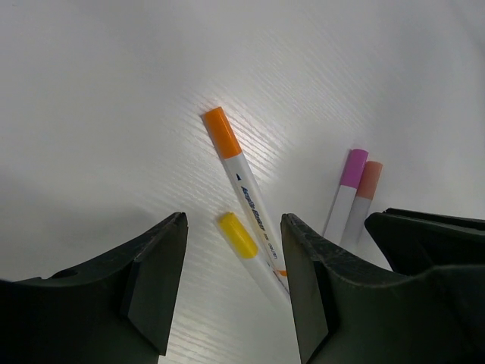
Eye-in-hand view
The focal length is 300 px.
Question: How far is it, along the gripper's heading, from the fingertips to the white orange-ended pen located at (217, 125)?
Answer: I'd say 58 millimetres.

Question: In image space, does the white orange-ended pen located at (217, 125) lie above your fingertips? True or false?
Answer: True.

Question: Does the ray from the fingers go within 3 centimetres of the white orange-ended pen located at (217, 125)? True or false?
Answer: true

